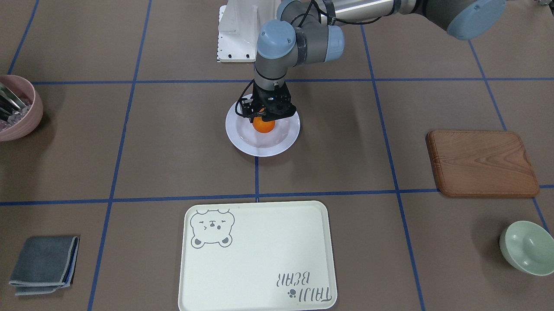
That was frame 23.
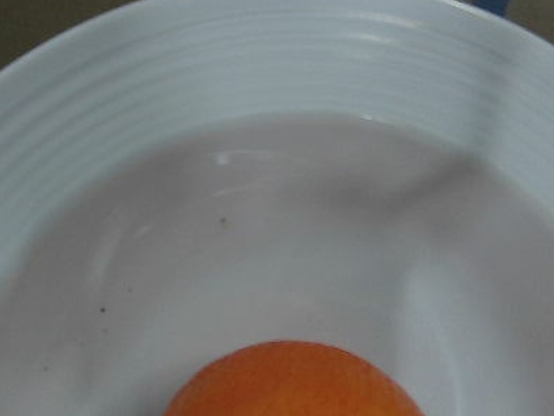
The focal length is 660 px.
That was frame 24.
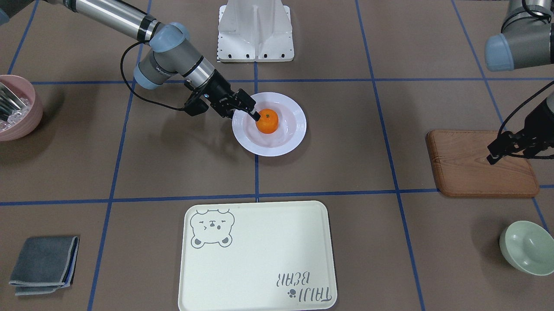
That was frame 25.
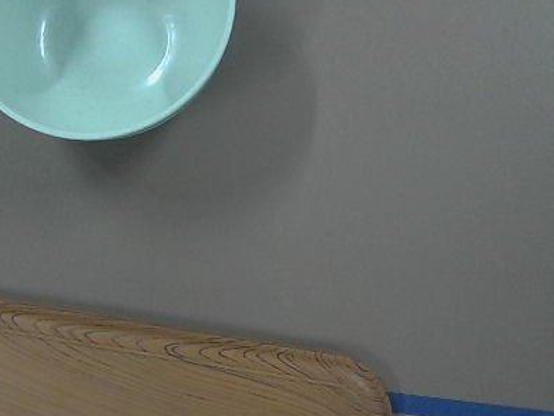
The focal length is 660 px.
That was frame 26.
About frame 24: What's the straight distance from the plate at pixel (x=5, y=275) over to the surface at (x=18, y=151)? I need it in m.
About 0.028 m apart.

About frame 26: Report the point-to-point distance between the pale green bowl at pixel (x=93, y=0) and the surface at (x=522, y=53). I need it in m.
roughly 0.235 m

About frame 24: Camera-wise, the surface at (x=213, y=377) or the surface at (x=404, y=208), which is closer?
The surface at (x=213, y=377), by the look of it.

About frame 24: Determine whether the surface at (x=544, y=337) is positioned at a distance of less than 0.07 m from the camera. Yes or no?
no

